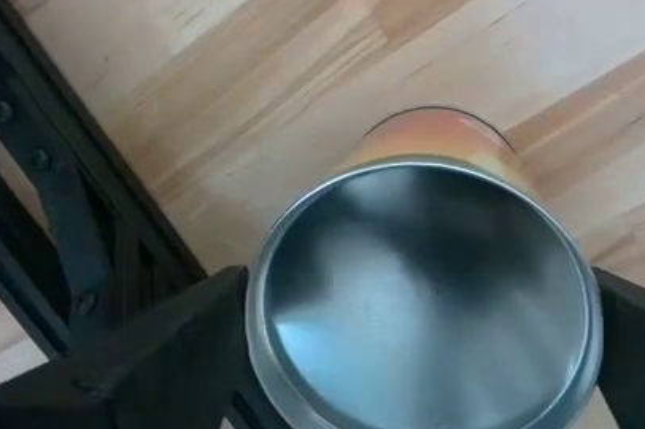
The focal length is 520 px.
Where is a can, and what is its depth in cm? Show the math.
Pixel: (423, 312)
Opposite edges: (275, 407), (556, 224)
Size in the image = sqrt((556 - 275)^2 + (407 - 224)^2) = 335 px
True size: about 6.6 cm
Distance = focal length * true size / size in the image = 520 * 6.6 / 335 = 10.2 cm
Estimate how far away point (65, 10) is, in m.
0.19
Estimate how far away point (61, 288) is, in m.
0.22
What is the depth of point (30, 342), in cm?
24.6
